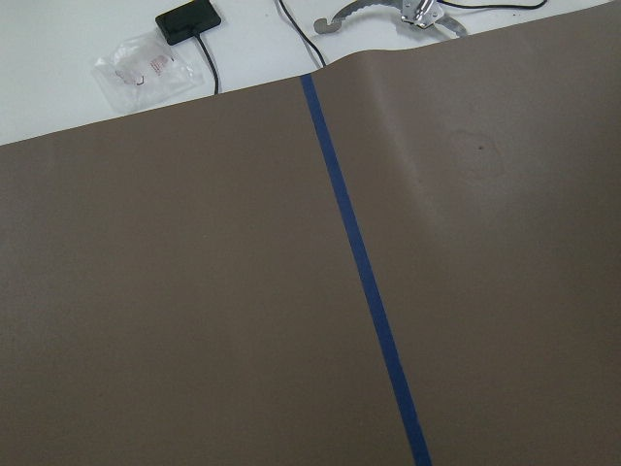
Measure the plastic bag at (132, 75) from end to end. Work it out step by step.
True span ≈ 9.9 cm
Edge pixels: (102, 89), (177, 56)
Apparent span = √((177 − 102)² + (89 − 56)²) = 82 px
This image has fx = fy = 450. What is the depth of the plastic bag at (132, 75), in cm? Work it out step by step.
Depth = focal length × true span ÷ apparent span = 450 × 9.9 ÷ 82 = 54.3 cm
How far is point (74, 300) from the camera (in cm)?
34.3
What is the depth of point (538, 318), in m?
0.315
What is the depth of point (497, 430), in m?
0.290
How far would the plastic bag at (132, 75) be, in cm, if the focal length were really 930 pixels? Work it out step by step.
Depth = focal length × true span ÷ apparent span = 930 × 9.9 ÷ 82 = 112.3 cm
